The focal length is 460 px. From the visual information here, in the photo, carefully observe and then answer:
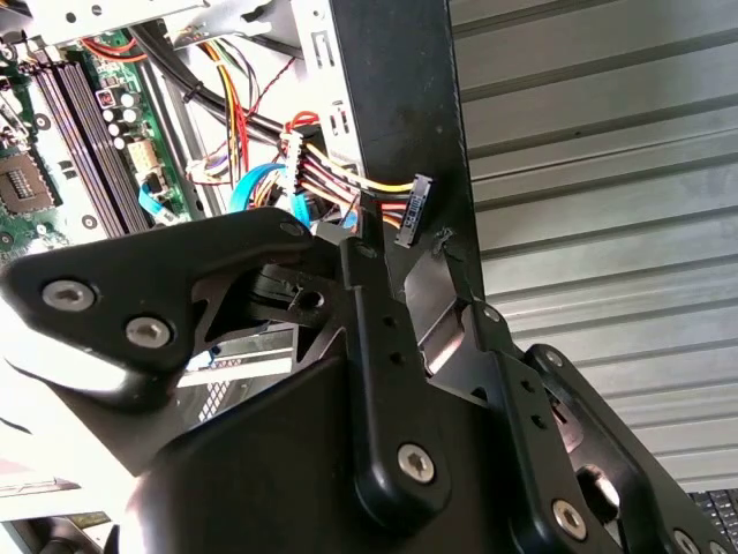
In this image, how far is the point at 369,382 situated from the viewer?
0.076 m

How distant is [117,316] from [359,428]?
0.133 feet

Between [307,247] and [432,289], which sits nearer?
[307,247]

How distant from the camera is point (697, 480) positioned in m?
0.449

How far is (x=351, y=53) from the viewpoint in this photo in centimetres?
14.6

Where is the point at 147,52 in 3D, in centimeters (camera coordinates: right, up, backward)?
(-11.5, 11.6, -23.7)

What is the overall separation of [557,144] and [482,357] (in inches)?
10.56

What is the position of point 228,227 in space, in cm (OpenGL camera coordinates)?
(-3.0, 1.0, -9.9)

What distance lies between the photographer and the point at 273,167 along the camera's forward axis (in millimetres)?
197

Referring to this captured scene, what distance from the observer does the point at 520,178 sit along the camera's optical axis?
1.101 feet

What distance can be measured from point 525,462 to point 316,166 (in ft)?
0.394

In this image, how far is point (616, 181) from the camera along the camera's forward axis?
0.332 meters

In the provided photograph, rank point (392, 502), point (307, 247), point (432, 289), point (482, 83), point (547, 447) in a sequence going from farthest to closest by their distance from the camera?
point (482, 83), point (432, 289), point (307, 247), point (547, 447), point (392, 502)

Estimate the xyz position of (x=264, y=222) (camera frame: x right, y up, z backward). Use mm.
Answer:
(-24, 12, -107)

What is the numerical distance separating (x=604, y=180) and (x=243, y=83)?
10.37 inches

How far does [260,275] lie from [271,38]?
254 mm

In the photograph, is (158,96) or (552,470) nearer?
(552,470)

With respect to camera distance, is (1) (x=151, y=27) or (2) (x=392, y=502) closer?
(2) (x=392, y=502)

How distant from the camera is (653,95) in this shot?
30.7 centimetres

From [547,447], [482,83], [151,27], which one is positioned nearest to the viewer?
[547,447]

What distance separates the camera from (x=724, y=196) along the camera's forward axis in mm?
332

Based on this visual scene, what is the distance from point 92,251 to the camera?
77 mm
